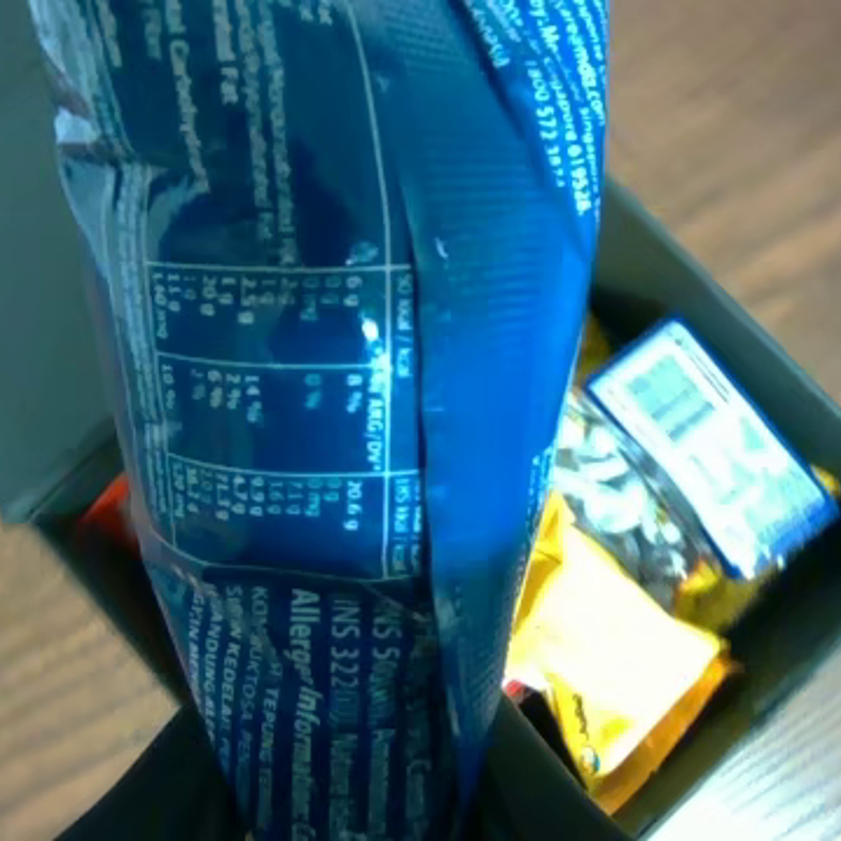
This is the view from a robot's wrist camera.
Operator: If the image is covered over from the bottom upward, is the dark blue packet seen at (330, 153) hidden before the yellow packet seen at (627, 669)?
Robot: no
Operator: Seen through the back of a slide of this image, which side holds the white barcode packet seen at (762, 503), right or left?
Robot: left
Operator: Which appears later when sweeping across the photo from left to right, the white barcode packet seen at (762, 503) or the dark blue packet seen at (330, 153)?
Robot: the white barcode packet
Operator: To stretch a string straight from the camera to one object, which needs the shorter string, the dark blue packet seen at (330, 153) or the white barcode packet seen at (762, 503)?
Robot: the dark blue packet
Operator: If we want the yellow packet seen at (627, 669) and the dark blue packet seen at (330, 153) less likely to touch, which way should the yellow packet seen at (627, 669) be nudged sideways in the picture, right or left?
Robot: right
